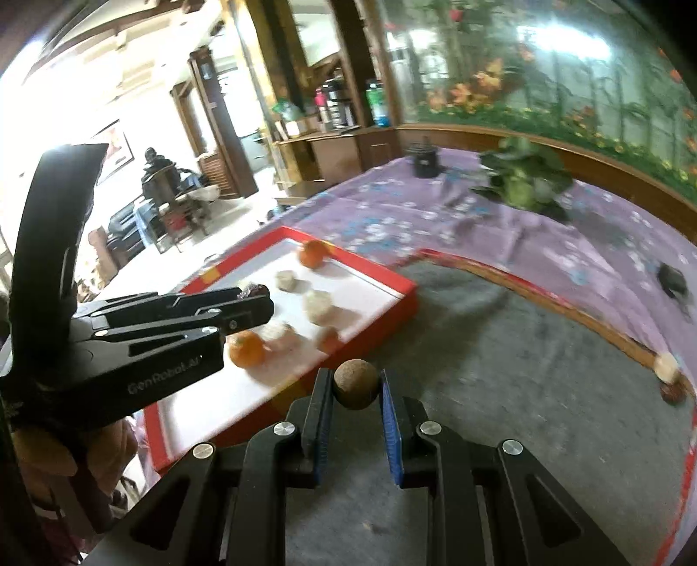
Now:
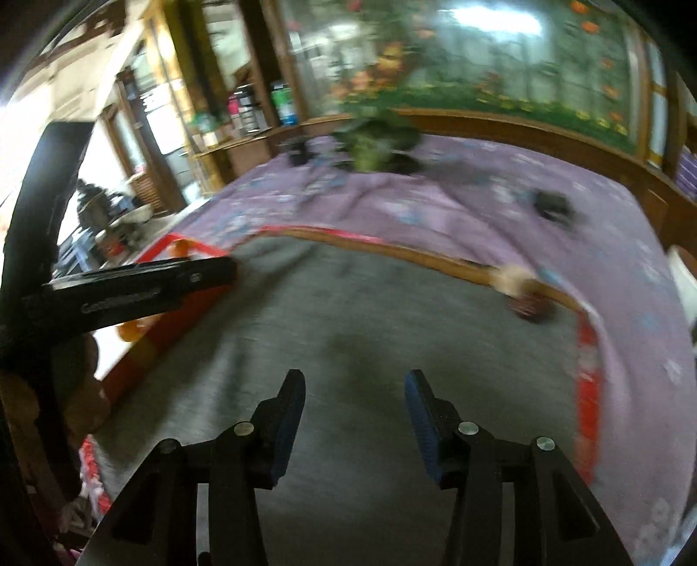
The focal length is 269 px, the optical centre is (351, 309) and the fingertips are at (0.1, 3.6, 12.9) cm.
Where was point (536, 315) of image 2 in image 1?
[674, 399]
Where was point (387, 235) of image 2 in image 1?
[567, 295]
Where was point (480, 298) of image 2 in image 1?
[643, 378]
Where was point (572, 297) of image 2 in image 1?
[690, 382]
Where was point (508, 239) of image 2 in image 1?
[651, 317]
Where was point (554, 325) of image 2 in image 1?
[682, 409]
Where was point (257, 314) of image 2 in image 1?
[459, 369]
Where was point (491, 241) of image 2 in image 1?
[643, 318]
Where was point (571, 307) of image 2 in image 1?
[691, 393]
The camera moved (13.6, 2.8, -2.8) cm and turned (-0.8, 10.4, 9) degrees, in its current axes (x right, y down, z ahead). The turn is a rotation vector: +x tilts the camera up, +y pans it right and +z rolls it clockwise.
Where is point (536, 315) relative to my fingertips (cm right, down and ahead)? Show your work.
Match in image 1: (674, 399)
Lens distortion: too large to triangulate
Depth ~ 16.6 cm
Right of the camera ~ 13.8 cm
Down from the camera ~ 0.4 cm
From the fingertips = (right, down, depth) - fingertips = (13.8, 0.4, 16.6) - (0.1, 3.6, 12.9) = (13.7, -3.2, 3.7) cm
Between the fingers? no
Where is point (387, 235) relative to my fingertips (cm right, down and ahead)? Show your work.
Match in image 1: (567, 295)
Lens distortion: too large to triangulate
Depth ~ 26.8 cm
Right of the camera ~ 3.8 cm
Down from the camera ~ -7.6 cm
From the fingertips = (right, down, depth) - fingertips = (3.8, -7.6, 26.8) - (0.1, 3.6, 12.9) = (3.7, -11.2, 13.9) cm
Between the fingers? no
